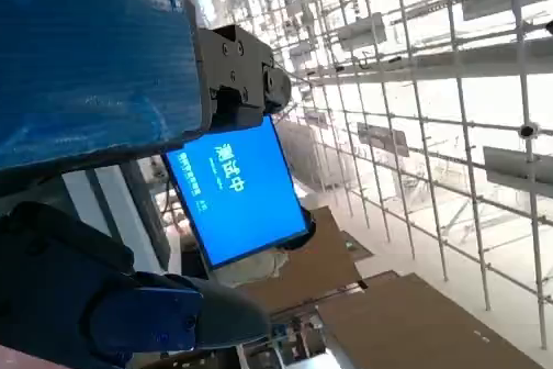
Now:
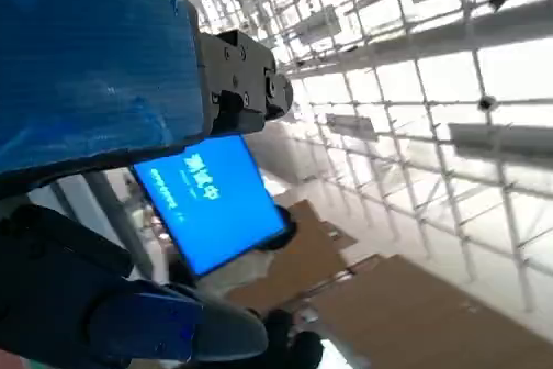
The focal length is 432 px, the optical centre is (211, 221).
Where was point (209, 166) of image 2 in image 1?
[237, 157]
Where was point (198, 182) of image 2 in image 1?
[225, 172]
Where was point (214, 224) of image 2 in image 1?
[236, 217]
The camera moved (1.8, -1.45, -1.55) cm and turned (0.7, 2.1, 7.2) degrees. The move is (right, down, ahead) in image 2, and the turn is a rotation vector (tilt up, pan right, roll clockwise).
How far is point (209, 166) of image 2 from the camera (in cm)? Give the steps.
Same point in image 1: (237, 157)
Lens distortion: small
Corrected for the turn = (237, 157) rotated by (-0.7, -2.1, -7.2) degrees = (213, 161)
Disparity in y = 161 - 166 = -5 px, too small to triangulate
Depth: about 134.0 cm
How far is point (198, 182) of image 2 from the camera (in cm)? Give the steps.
Same point in image 1: (225, 172)
Lens distortion: small
Corrected for the turn = (225, 172) rotated by (-0.7, -2.1, -7.2) degrees = (203, 177)
Disparity in x = 203 - 198 = 5 px, too small to triangulate
Depth: about 134.1 cm
